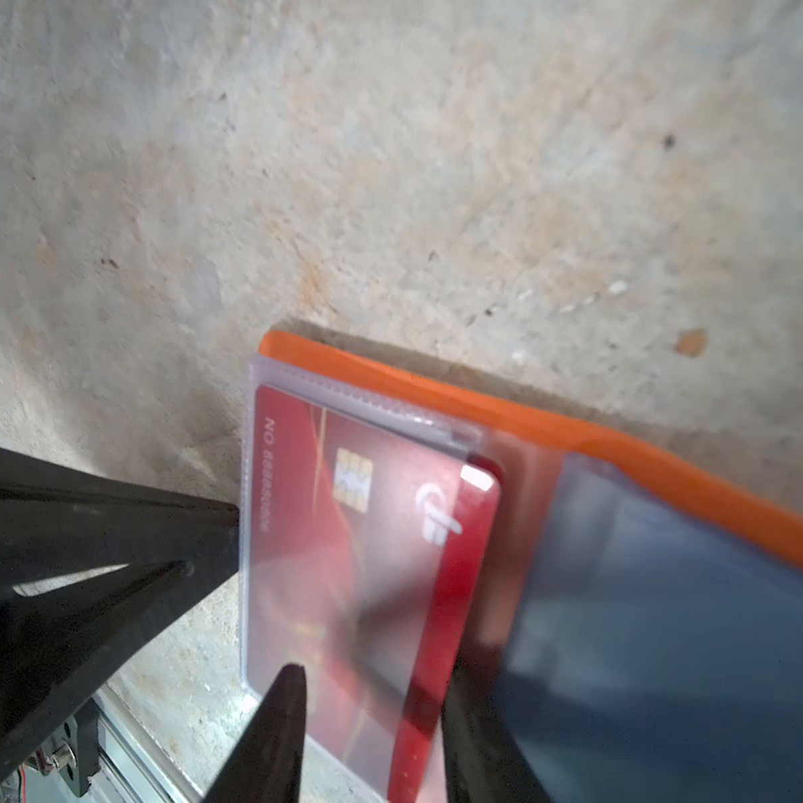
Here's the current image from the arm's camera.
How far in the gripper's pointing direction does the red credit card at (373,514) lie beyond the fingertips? 0.9 cm.
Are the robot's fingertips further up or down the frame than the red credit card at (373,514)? Down.
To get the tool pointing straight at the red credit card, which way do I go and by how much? Right by 0.2 cm, up by 3.5 cm.
